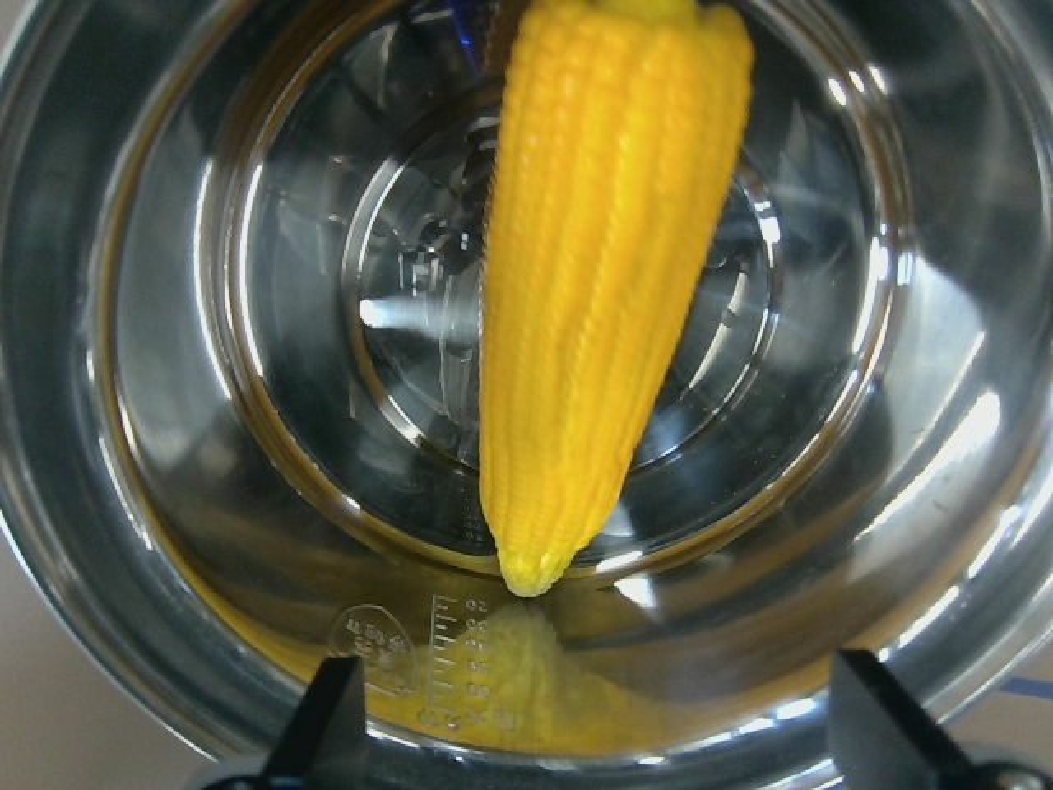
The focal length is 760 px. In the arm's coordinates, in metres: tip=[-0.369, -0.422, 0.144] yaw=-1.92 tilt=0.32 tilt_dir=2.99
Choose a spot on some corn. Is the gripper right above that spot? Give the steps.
Corn: pixel (627, 91)
Going straight down, the gripper lands at: (561, 516)
Error right in the picture ≈ 0.011 m
Error up in the picture ≈ 0.112 m
Picture right, in the arm's axes = (cos(yaw), sin(yaw)) = (cos(-1.92), sin(-1.92)) = (-0.342, -0.940)
Picture up, in the arm's axes = (-sin(yaw), cos(yaw)) = (0.940, -0.342)
Move = error right * picture right + error up * picture up = 0.011 * (-0.342, -0.940) + 0.112 * (0.940, -0.342) = (0.102, -0.049) m
New position = tip + move = (-0.369, -0.422) + (0.102, -0.049) = (-0.267, -0.471) m
Distance to move = sqrt(0.102^2 + (-0.049)^2) = 0.113 m
Lined up (within 0.02 m)? 0.113 >= 0.02, so no
